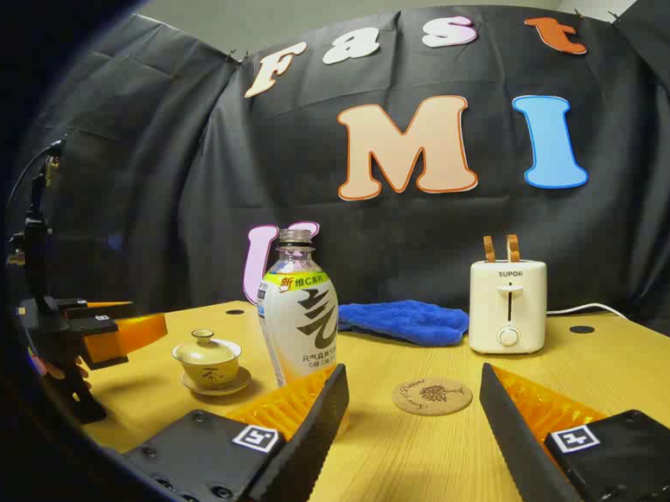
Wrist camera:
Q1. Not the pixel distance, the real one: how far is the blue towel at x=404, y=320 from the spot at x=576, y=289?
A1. 412mm

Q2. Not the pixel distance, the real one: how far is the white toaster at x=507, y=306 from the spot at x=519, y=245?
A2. 269mm

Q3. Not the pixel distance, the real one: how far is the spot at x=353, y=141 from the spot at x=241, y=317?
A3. 614mm

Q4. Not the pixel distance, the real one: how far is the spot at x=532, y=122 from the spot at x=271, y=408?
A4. 756mm

